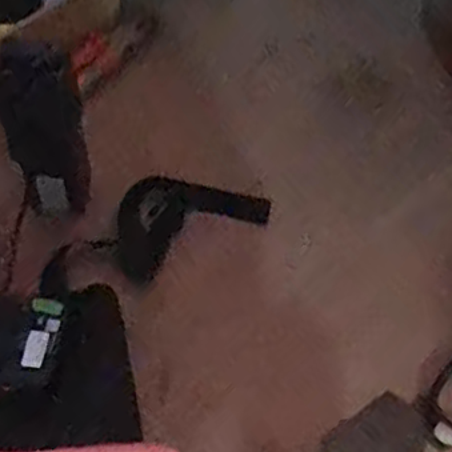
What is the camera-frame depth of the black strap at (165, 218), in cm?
69.5
